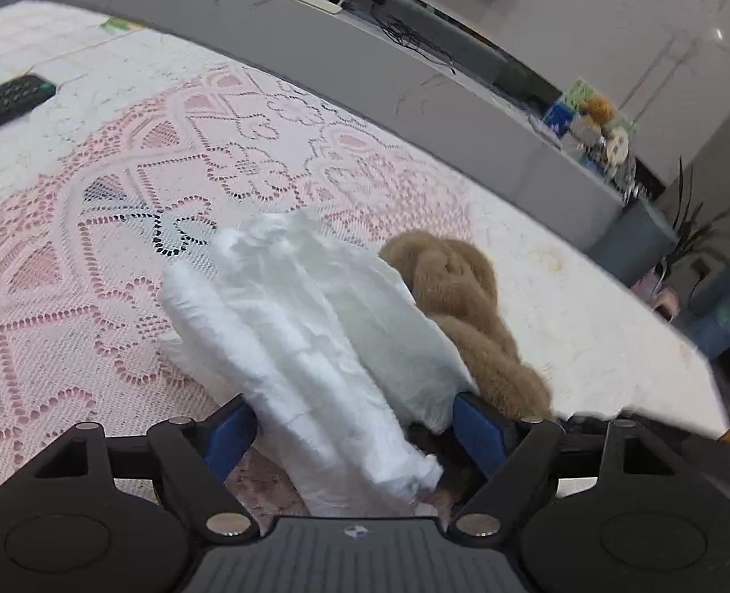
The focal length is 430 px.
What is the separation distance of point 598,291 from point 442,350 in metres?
0.40

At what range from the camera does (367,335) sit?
0.459 feet

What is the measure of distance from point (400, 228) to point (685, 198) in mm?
2033

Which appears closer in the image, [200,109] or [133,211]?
[133,211]

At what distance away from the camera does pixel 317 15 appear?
1236 millimetres

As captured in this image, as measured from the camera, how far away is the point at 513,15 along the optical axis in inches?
51.25

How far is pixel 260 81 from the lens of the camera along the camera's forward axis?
0.38m

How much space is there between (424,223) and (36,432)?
0.30m

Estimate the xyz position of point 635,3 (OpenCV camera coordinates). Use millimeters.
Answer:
(1072, -1155, 1121)

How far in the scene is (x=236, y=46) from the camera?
1335mm

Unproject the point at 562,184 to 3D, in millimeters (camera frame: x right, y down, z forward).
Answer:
(771, -437, 1504)

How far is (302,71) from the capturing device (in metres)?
1.38

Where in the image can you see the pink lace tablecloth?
[41,272]

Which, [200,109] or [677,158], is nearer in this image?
[200,109]

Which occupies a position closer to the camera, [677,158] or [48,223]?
[48,223]

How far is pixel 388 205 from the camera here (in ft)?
1.10

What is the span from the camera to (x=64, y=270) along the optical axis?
16.9 centimetres

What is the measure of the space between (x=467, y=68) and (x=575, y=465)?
1748mm
